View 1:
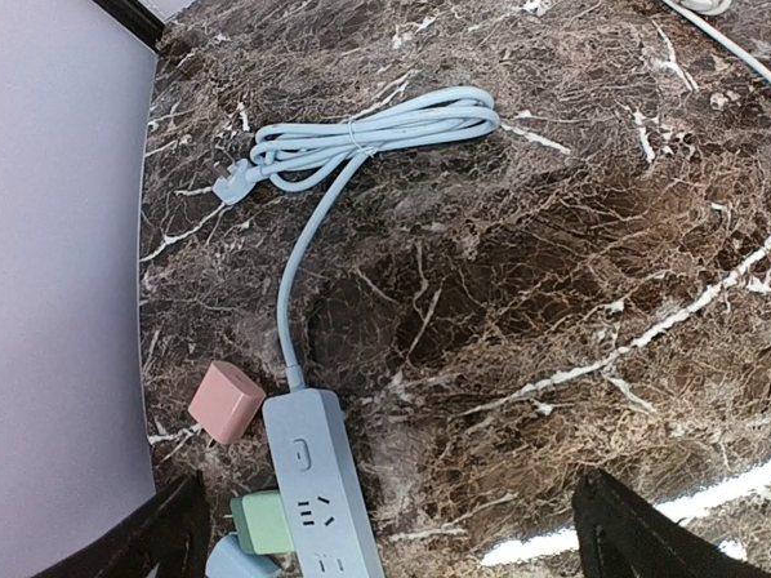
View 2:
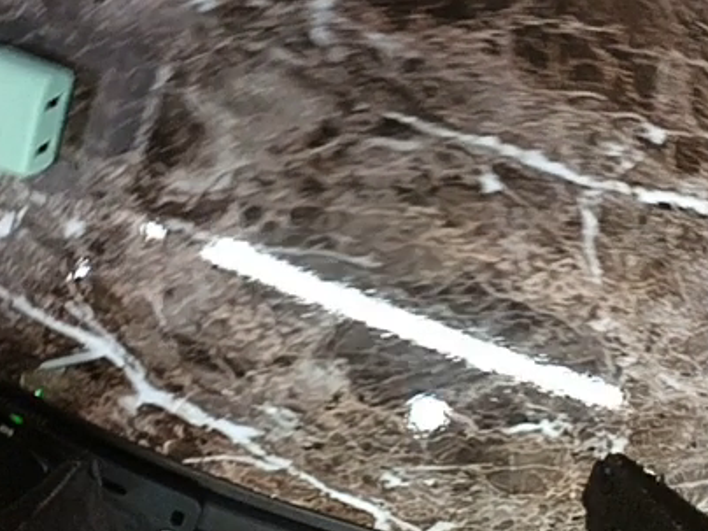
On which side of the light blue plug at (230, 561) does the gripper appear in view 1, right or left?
right
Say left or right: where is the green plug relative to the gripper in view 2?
left
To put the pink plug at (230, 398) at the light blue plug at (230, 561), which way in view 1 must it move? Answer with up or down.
down
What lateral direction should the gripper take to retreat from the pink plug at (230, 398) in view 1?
right
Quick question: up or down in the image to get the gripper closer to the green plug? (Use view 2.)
up
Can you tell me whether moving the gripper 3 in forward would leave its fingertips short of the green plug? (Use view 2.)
yes
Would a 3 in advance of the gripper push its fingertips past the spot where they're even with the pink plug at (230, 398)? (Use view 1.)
no
